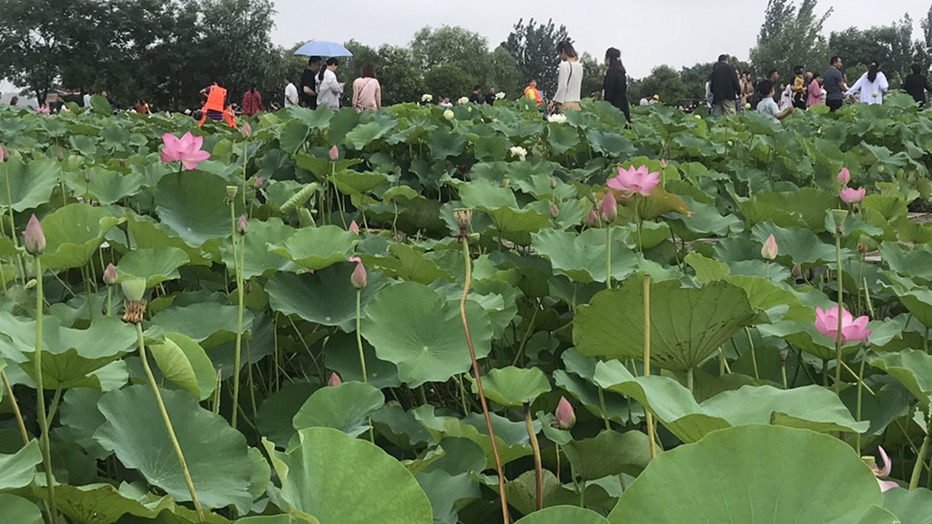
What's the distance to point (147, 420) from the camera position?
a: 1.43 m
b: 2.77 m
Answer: b: 2.77 m
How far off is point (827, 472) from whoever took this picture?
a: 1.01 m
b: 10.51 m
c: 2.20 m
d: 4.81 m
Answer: c: 2.20 m
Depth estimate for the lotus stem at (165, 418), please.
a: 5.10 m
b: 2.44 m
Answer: b: 2.44 m
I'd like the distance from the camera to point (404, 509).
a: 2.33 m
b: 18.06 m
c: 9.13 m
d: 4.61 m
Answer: a: 2.33 m
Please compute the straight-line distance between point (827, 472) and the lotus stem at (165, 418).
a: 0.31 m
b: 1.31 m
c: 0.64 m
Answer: b: 1.31 m
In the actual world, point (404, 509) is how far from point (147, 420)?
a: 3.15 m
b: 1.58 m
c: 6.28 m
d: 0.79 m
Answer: d: 0.79 m
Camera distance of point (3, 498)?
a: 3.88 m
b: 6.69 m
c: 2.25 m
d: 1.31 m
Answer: c: 2.25 m
